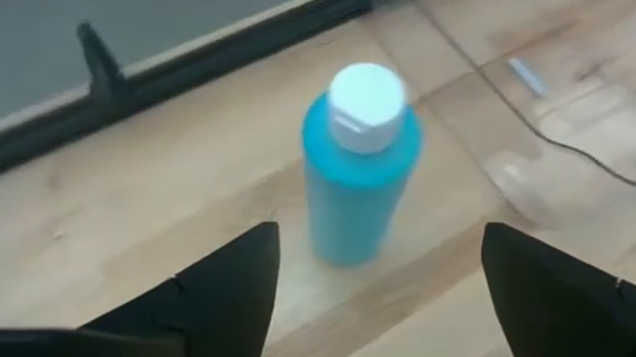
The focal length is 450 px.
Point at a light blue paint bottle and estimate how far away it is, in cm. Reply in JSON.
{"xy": [362, 126], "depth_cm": 15.5}
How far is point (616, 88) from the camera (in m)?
0.369
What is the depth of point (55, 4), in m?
1.493
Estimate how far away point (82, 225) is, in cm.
29.7
